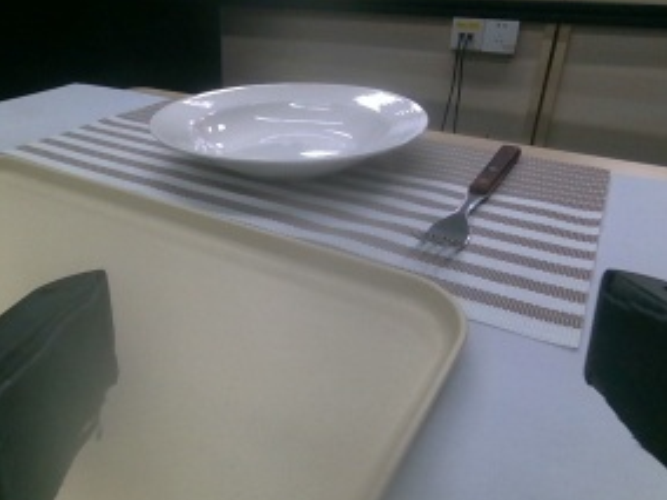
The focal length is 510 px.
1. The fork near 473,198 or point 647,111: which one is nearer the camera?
The fork near 473,198 is closest.
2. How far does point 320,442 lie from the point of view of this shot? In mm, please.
Around 167 millimeters.
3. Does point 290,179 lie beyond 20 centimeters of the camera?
yes
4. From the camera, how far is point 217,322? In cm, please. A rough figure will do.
I'd estimate 22 centimeters.
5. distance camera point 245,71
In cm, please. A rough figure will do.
About 170 centimeters.
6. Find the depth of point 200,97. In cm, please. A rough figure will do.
44 centimeters from the camera.
